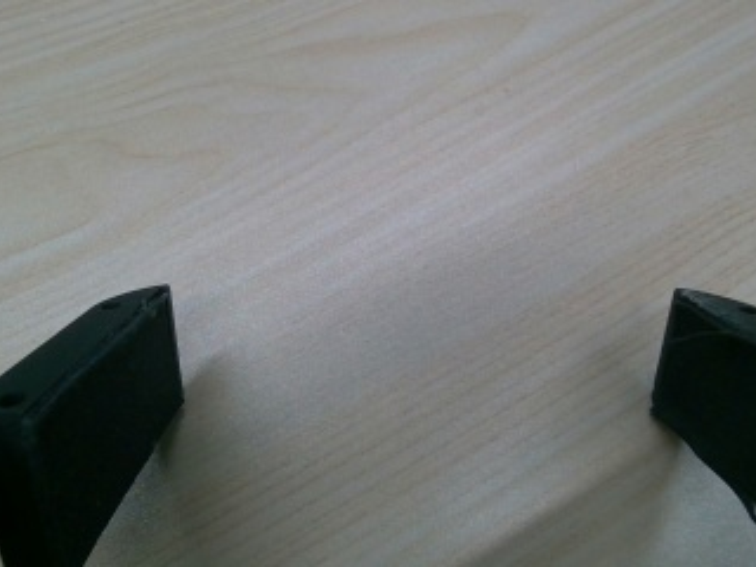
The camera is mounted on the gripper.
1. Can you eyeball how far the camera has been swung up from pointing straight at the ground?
27 degrees
